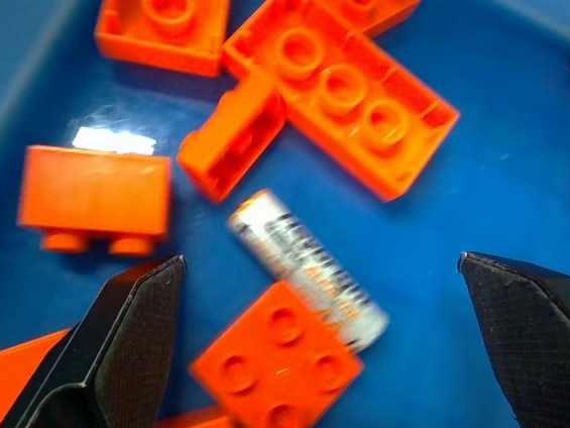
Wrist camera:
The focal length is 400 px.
<question>Along whichever side is longest, how long is the narrow orange brick at x=232, y=131?</question>
<answer>3.2 cm</answer>
<question>Checking: how far is the narrow orange brick at x=232, y=131 from my camera right now?</question>
<answer>9.8 cm</answer>
<question>What's the range from the camera to the orange four-stud toy brick at x=277, y=365?</question>
<answer>9.3 cm</answer>
